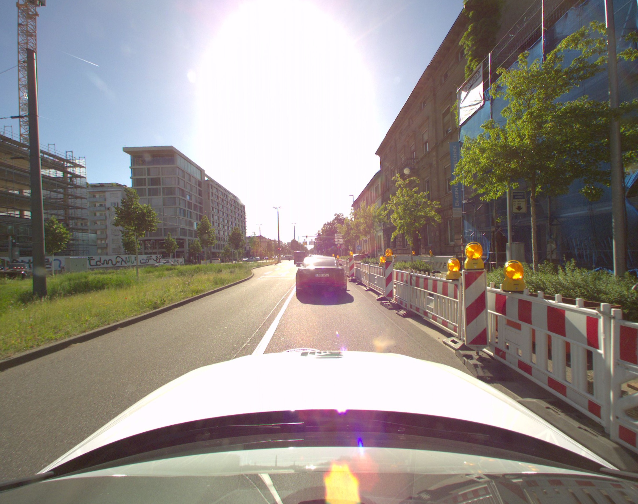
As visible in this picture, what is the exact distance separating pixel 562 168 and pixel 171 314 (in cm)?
1059

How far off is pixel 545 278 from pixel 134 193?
63.3ft

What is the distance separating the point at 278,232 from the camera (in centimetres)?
5816

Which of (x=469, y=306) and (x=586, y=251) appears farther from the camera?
(x=586, y=251)

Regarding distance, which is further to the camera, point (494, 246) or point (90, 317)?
point (494, 246)

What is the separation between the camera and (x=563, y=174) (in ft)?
22.0

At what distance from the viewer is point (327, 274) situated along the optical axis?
9198 mm

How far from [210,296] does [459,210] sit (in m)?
12.9

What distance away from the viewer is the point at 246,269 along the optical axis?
70.0ft

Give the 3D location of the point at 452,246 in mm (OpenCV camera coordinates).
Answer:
(9234, -353, 17888)

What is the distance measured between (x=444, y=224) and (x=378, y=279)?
1217 centimetres

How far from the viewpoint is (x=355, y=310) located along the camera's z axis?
6.93 metres

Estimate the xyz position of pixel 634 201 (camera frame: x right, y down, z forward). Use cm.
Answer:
(793, -126, 650)

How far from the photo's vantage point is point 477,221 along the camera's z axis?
41.5ft

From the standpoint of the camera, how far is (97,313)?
6.51m

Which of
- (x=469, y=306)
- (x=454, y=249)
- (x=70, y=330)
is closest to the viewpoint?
(x=469, y=306)

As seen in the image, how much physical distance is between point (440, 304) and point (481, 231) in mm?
9450

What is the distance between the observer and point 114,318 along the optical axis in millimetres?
5950

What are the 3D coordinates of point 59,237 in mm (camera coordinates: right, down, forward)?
(-25042, -1407, 24781)

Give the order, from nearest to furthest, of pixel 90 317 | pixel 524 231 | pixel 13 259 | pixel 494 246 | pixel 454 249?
pixel 90 317, pixel 524 231, pixel 494 246, pixel 454 249, pixel 13 259

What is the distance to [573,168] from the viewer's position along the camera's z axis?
20.3 ft

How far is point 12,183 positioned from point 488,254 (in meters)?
69.1

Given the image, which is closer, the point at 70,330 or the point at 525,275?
the point at 70,330
